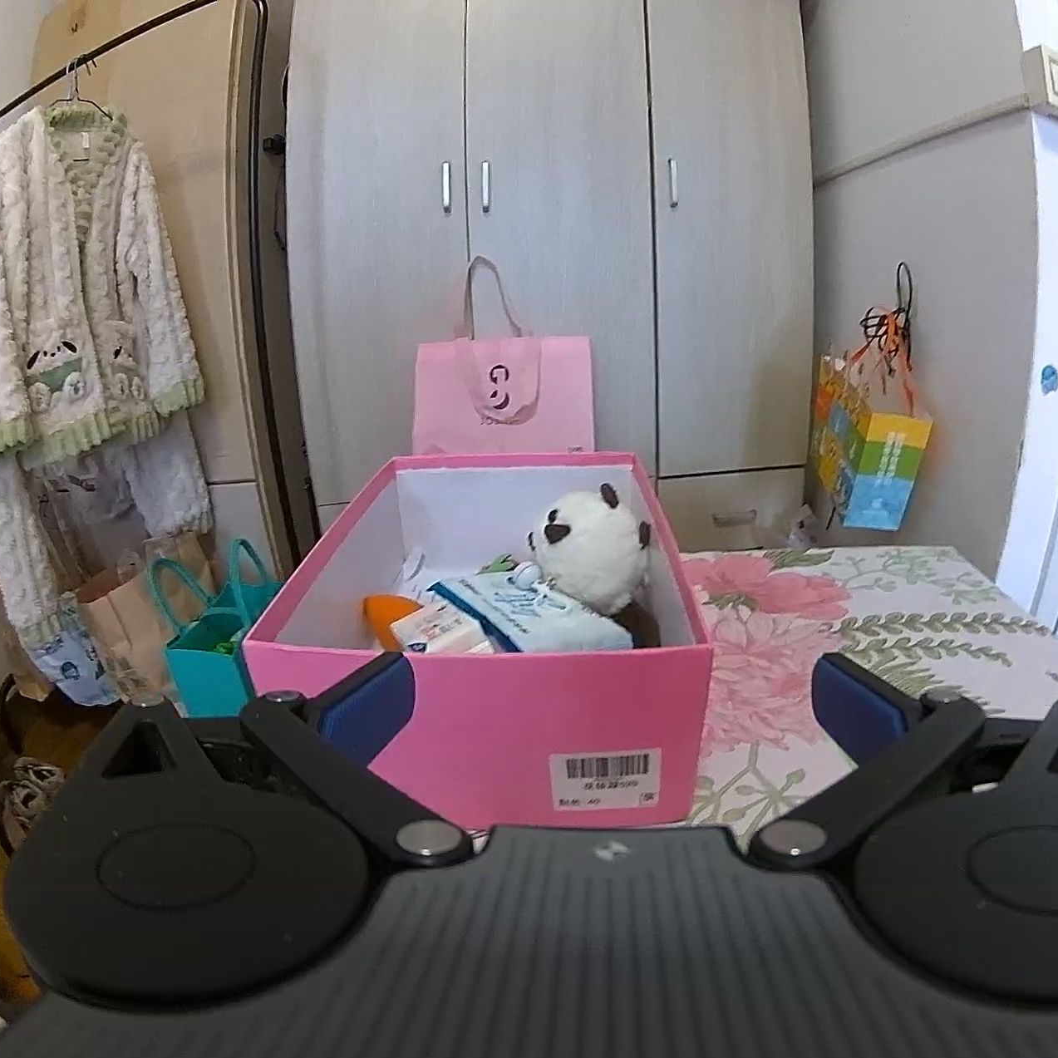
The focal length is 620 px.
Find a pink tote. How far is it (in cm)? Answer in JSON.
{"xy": [523, 391], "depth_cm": 104.9}
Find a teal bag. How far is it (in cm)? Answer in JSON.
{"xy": [204, 654], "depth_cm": 88.2}
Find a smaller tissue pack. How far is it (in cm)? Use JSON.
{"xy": [523, 617], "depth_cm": 36.3}
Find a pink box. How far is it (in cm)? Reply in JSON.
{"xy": [495, 736], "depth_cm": 24.8}
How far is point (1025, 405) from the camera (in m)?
0.631
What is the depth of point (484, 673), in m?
0.235
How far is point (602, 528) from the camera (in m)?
0.398
